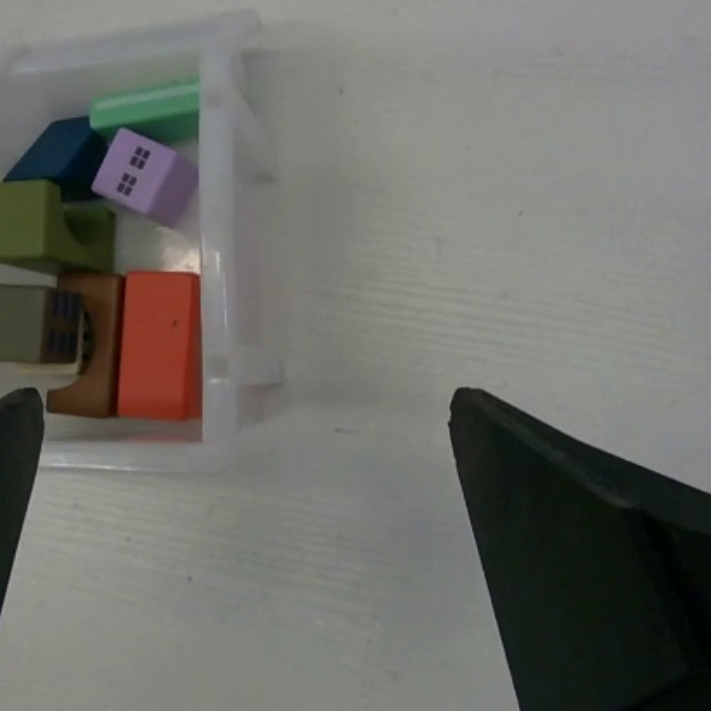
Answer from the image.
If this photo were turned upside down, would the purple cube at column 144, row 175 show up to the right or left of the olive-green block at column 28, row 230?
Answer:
Left
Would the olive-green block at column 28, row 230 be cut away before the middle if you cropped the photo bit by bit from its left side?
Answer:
Yes
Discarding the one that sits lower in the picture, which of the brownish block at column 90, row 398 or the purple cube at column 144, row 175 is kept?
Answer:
The purple cube
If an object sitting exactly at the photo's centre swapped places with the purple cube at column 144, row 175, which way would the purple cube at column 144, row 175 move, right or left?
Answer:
Right
